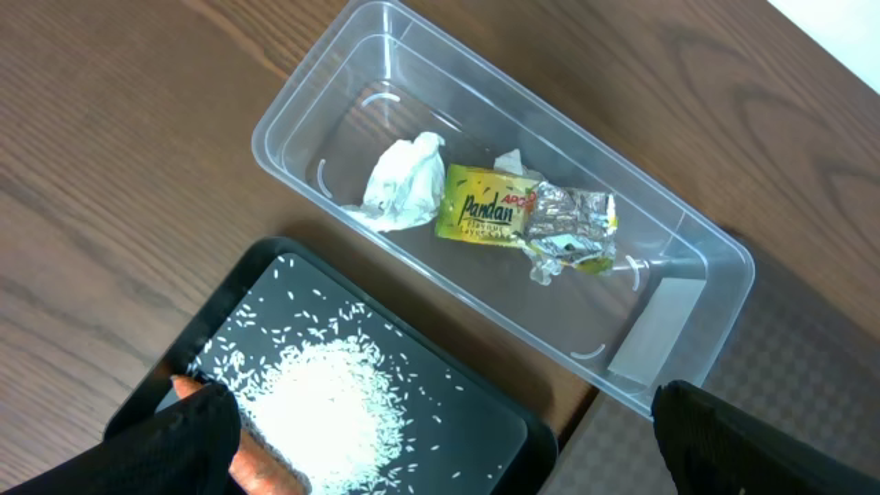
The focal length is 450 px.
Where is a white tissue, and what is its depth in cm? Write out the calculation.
Position in the image: (404, 186)
Endpoints: (377, 162), (438, 208)
Size in the image = √((438 − 377)² + (208 − 162)²) = 76 px
Actual size ≈ 5.6 cm
Depth = focal length × actual size ÷ size in the image = 450 × 5.6 ÷ 76 = 33.2 cm
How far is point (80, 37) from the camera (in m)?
0.337
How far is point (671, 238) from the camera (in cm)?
33.3
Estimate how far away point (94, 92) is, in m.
0.336
